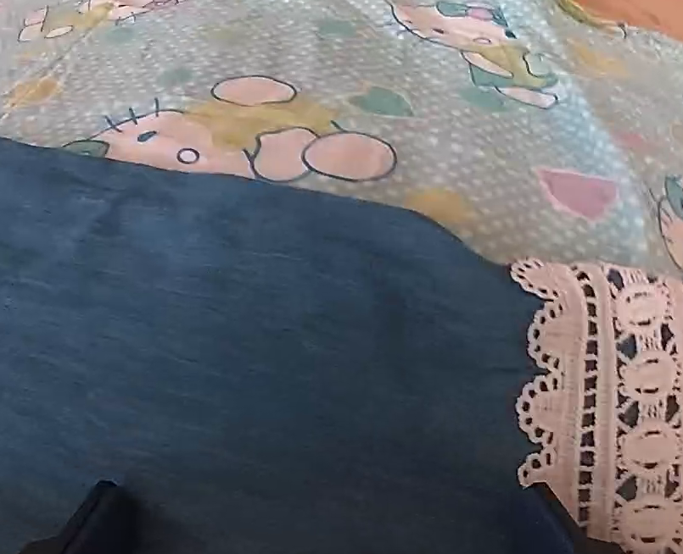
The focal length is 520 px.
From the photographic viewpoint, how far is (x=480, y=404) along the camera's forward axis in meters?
0.113

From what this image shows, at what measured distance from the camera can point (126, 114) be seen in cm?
20.3

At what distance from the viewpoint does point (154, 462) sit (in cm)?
10.1

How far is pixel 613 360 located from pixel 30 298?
153 mm

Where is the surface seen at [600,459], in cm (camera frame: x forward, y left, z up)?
(10.3, -6.0, -4.0)

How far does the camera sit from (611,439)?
106 millimetres

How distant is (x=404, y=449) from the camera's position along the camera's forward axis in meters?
0.106

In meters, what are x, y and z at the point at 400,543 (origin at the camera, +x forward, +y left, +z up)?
(0.094, -0.012, -0.053)

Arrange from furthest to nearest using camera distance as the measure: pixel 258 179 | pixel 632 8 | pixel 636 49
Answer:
pixel 632 8, pixel 636 49, pixel 258 179

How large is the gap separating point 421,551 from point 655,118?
0.242 m

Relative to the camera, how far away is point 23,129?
20.3 cm

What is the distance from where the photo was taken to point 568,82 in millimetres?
233

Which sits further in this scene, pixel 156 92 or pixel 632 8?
pixel 632 8

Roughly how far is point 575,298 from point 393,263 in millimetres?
49

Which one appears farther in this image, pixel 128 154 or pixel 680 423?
pixel 128 154

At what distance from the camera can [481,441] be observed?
0.108 metres

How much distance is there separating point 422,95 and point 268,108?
0.223ft

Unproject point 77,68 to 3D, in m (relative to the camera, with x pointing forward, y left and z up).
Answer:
(0.235, 0.136, 0.116)

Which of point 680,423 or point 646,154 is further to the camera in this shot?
point 646,154

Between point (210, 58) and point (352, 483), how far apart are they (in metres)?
0.208

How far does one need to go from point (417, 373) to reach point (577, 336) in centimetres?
4.3

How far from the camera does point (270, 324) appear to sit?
0.124 meters

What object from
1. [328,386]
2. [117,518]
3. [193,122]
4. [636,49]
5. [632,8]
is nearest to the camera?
[117,518]
